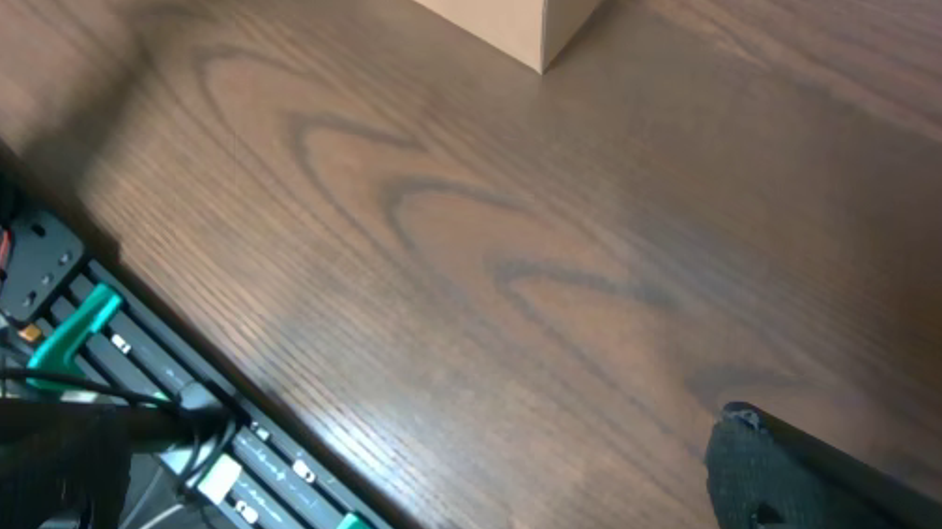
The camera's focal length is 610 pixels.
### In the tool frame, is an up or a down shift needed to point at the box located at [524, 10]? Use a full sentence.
For pointing at the box located at [524, 10], the required vertical shift in gripper coordinates is up.

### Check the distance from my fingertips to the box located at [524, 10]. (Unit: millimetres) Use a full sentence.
Distance from the claw tips to the box located at [524, 10] is estimated at 351 millimeters.

